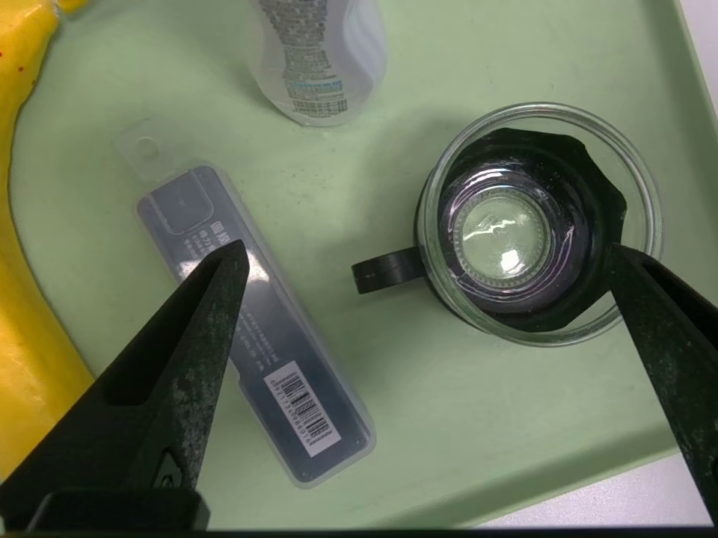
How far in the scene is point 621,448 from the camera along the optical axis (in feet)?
0.623

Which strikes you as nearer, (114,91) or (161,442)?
(161,442)

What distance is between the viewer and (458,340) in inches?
7.59

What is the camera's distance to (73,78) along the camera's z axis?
0.197 metres

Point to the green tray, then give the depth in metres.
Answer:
[434, 418], 0.192 metres

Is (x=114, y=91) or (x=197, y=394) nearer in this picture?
(x=197, y=394)

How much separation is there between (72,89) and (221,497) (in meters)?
0.171

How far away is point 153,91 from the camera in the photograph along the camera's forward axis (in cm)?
19.7

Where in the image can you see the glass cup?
[532, 223]

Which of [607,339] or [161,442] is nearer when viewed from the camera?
[161,442]

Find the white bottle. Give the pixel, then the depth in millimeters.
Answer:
(318,60), 136 millimeters

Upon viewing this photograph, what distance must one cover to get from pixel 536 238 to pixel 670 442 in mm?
100

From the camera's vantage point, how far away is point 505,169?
0.178 m

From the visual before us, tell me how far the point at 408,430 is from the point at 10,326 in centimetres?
14.4

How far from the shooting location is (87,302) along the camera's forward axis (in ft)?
0.636

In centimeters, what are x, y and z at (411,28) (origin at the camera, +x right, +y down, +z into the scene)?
(2.2, -9.9, 19.7)

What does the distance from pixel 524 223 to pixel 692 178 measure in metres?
0.076

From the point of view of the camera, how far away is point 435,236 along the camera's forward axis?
0.147 meters

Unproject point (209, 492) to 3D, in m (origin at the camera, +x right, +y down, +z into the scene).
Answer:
(-0.058, 0.088, 0.191)

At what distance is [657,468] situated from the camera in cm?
19.3

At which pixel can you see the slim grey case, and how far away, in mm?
(254, 328), 179 mm
